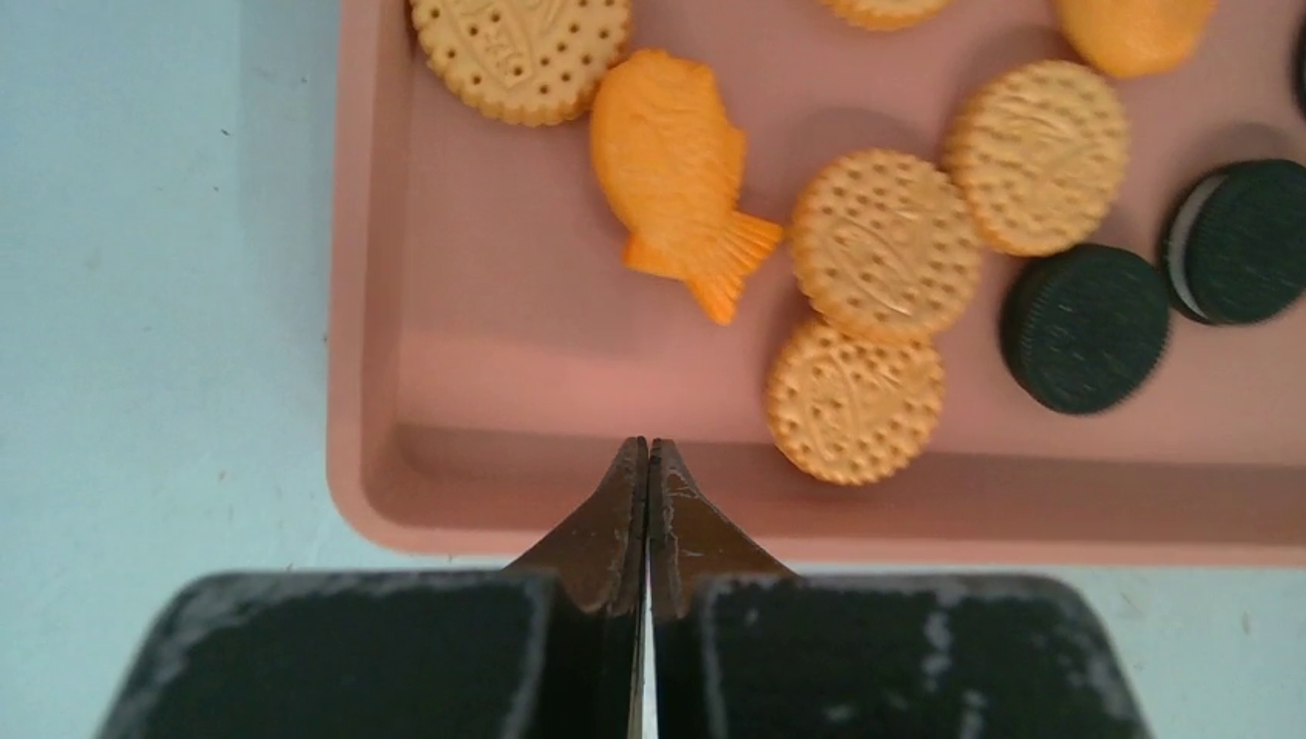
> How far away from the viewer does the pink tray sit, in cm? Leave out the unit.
17.0
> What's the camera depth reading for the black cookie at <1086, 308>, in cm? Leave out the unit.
17.6
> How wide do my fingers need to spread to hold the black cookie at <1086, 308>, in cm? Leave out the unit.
4.6
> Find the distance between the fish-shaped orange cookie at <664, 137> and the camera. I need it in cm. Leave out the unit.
14.7
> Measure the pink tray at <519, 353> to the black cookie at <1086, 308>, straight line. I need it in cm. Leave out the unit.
15.1
